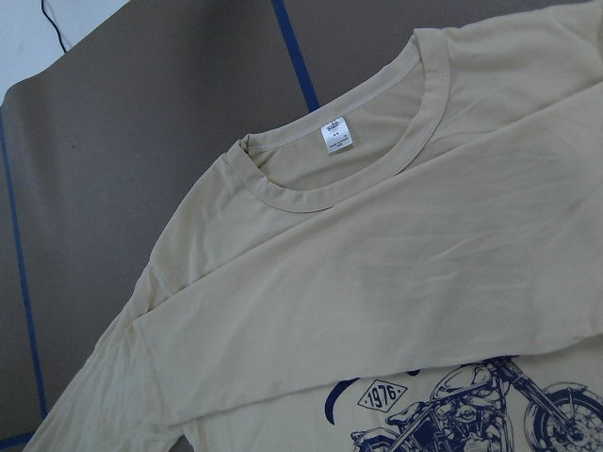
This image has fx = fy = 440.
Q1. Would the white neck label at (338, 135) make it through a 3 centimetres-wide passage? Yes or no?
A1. yes

